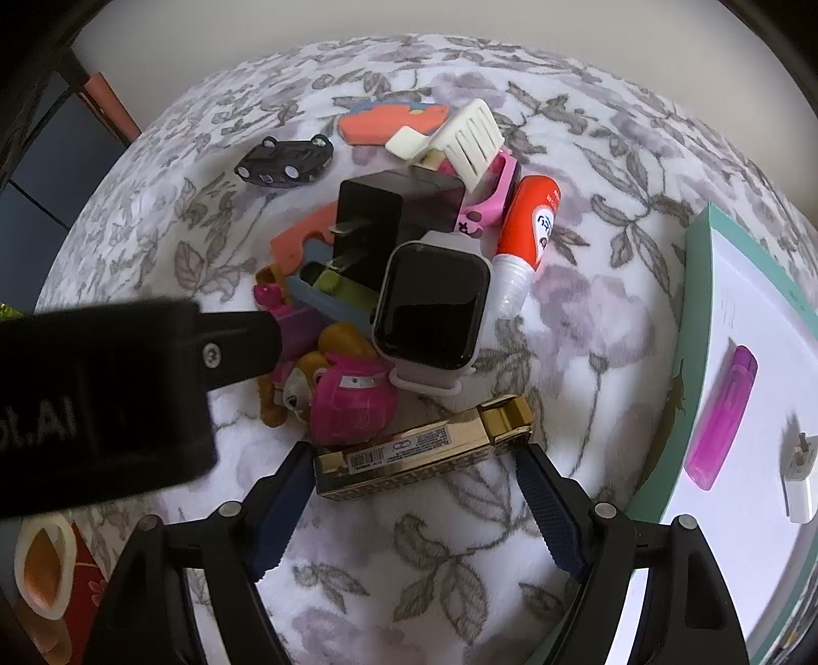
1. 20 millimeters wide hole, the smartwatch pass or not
No
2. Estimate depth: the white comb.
116 millimeters
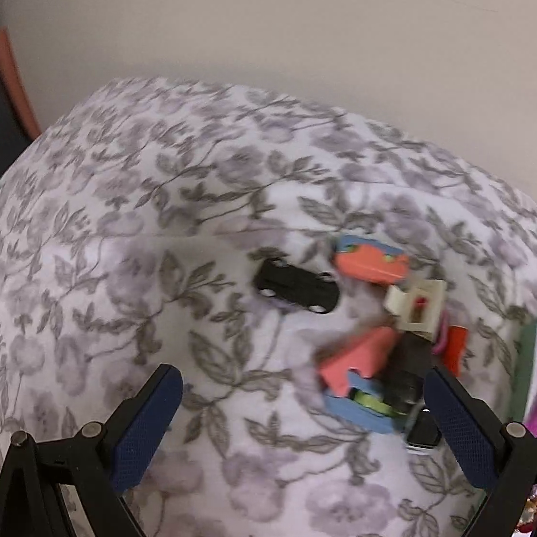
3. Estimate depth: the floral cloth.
271 millimeters
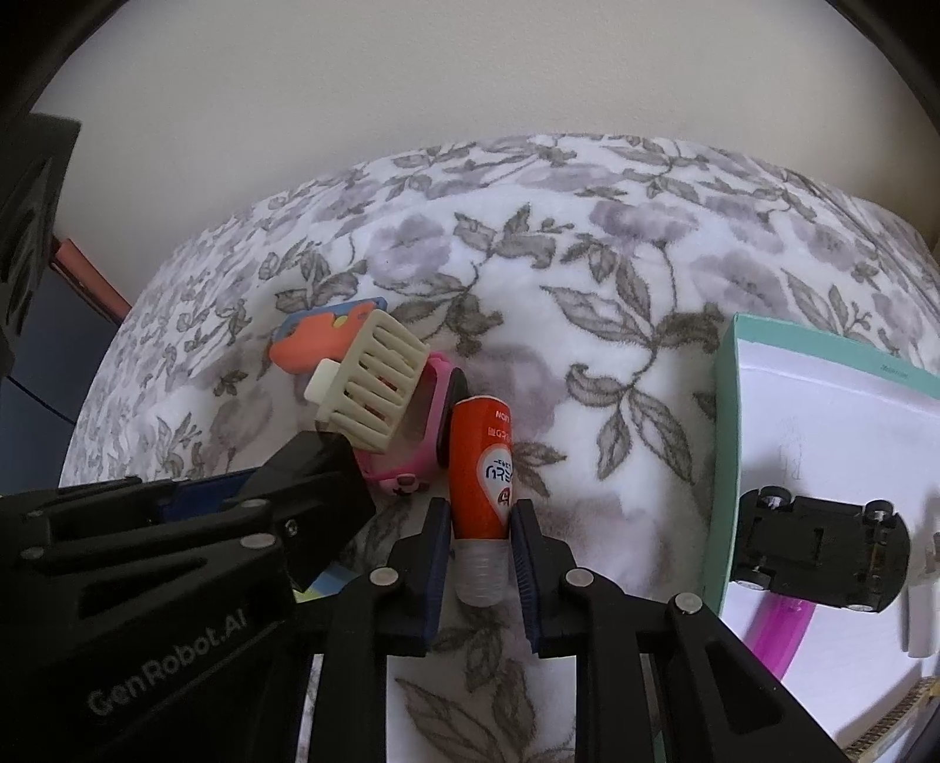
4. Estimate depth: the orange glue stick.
130 millimeters
